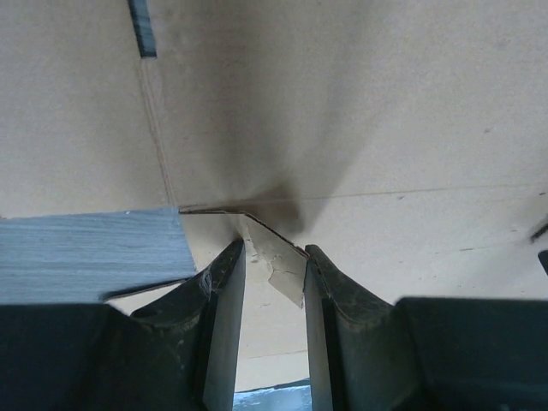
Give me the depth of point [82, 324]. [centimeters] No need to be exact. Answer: Approx. 3 centimeters
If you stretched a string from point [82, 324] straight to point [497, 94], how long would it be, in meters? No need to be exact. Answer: Approx. 0.13 meters
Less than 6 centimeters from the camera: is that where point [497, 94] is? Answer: No
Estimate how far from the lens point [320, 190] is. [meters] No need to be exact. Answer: Approx. 0.13 meters
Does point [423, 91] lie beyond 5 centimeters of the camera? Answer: Yes
